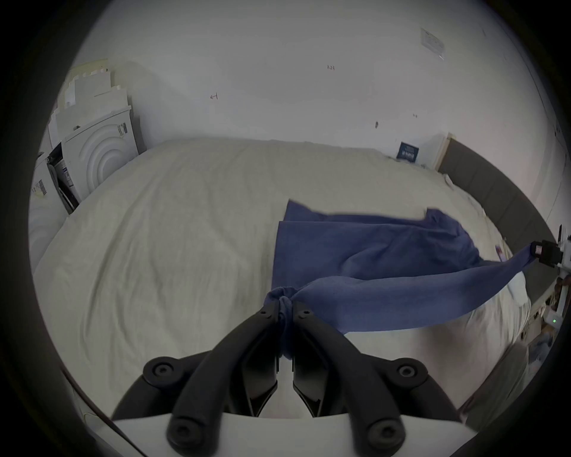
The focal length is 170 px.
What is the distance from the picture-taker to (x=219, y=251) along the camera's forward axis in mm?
282

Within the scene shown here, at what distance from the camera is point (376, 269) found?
262 mm

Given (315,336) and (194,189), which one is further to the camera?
(194,189)

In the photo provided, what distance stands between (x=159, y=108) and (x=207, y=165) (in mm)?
809

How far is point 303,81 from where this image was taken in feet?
2.205

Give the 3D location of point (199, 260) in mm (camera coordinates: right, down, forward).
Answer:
(-150, 55, 264)

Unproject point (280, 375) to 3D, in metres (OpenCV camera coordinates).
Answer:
(-0.007, 0.179, 0.155)

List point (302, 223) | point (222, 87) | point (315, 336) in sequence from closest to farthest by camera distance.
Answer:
point (315, 336) → point (302, 223) → point (222, 87)

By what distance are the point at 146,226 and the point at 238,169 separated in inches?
12.85

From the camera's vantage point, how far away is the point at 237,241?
302 millimetres

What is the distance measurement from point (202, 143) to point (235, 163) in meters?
0.412

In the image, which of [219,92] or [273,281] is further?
[219,92]

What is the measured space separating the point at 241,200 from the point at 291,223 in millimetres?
144

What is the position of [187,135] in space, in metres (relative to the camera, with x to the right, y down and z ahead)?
(-0.643, -0.608, 0.869)

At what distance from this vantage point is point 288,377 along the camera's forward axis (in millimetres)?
154

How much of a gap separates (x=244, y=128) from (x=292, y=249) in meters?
0.896

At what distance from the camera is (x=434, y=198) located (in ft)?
1.697

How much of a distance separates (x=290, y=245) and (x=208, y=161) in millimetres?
485

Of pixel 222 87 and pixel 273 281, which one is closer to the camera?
pixel 273 281

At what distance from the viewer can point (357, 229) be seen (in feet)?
1.021

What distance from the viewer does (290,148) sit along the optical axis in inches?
28.18

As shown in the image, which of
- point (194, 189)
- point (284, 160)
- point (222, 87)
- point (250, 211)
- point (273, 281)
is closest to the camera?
point (273, 281)

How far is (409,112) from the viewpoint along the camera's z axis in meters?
0.705
